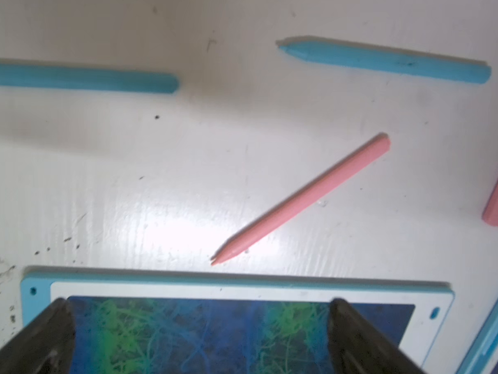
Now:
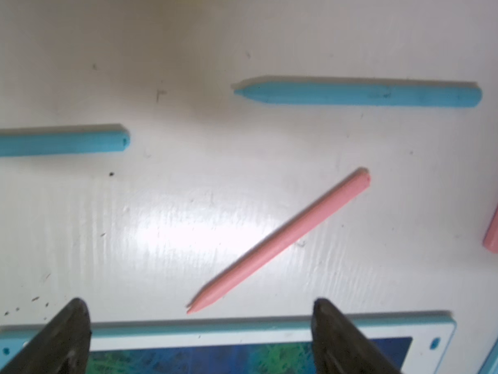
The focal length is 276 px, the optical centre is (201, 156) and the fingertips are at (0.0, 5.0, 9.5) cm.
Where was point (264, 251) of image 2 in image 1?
[289, 206]
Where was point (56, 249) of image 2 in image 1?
[95, 189]
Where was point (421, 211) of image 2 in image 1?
[430, 181]
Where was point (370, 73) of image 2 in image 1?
[397, 43]
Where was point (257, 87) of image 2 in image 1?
[299, 44]
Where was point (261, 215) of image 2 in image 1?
[288, 172]
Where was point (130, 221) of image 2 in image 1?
[168, 167]
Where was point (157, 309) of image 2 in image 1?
[183, 259]
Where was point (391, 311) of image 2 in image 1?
[398, 279]
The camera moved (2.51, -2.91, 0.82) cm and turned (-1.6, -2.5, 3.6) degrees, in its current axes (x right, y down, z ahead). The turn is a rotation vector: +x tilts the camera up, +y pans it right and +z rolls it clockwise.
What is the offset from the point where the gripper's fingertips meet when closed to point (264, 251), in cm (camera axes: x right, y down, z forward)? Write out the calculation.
In image 1: (289, 206)
Lens distortion: small
With the camera's turn undone = (289, 206) rotated by (1.6, 2.5, -3.6) degrees = (305, 193)
Disparity in y = 193 − 251 = -58 px
Pixels from centre = 193 − 156 = 37 px
Depth = (focal length × move down − pixels from centre × move ahead) / disparity = (276 × (-2.91) − 37 × 0.82) / (-58) = (-803.16 − 30.34) / (-58) = -833.5 / (-58) = 14.4 cm
Right of the camera ≈ 3.3 cm
Down from the camera ≈ 4.6 cm
From the fingertips = (right, down, depth) − fingertips = (3.3, 4.6, 14.4) − (0.0, 5.0, 9.5) = (3.3, -0.4, 4.9) cm
Between the fingers? no
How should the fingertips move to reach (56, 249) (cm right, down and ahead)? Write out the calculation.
In image 1: (95, 189)
Lens distortion: small
With the camera's turn undone = (95, 189) rotated by (1.6, 2.5, -3.6) degrees = (111, 187)
Disparity in y = 187 − 249 = -62 px
Pixels from centre = 187 − 156 = 31 px
Depth = (focal length × move down − pixels from centre × move ahead) / disparity = (276 × (-2.91) − 31 × 0.82) / (-62) = (-803.16 − 25.42) / (-62) = -828.58 / (-62) = 13.4 cm
Right of the camera ≈ -7.0 cm
Down from the camera ≈ 4.2 cm
From the fingertips = (right, down, depth) − fingertips = (-7.0, 4.2, 13.4) − (0.0, 5.0, 9.5) = (-7.0, -0.8, 3.9) cm
Between the fingers? no
